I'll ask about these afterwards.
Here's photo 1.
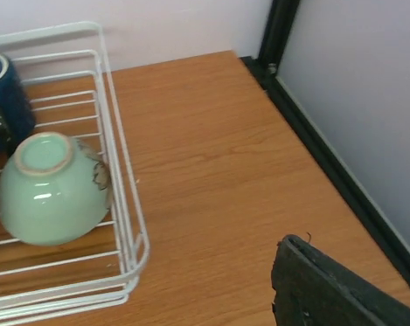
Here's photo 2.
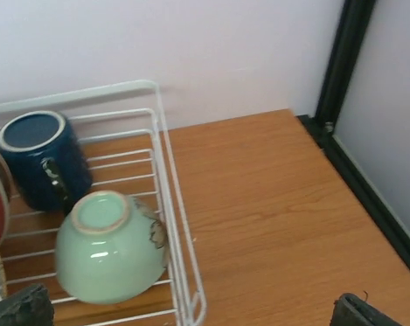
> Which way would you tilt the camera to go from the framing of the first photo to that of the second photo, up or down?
Up.
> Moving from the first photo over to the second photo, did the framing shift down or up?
Up.
